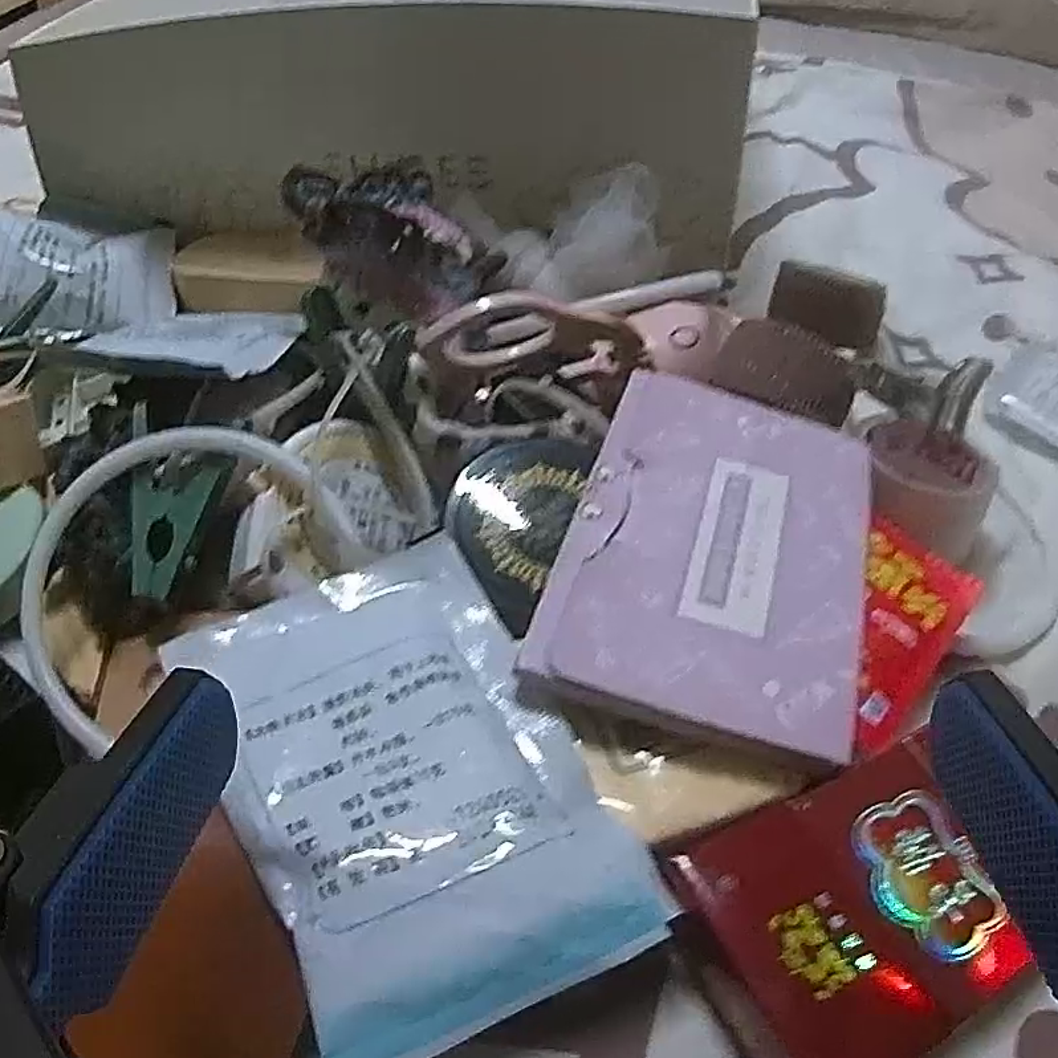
[request] In this image, is the lilac notebook seen at (x=699, y=576) narrower than 100 mm? (yes/no)
[reply] Yes.
[request] Which is closer to where the photo was taken from, the red packet seen at (x=859, y=922) or the lilac notebook seen at (x=699, y=576)?
[reply] The red packet.
[request] From where this photo was taken, how far away is the open white box seen at (x=385, y=114) (mm)?
[reply] 271 mm.
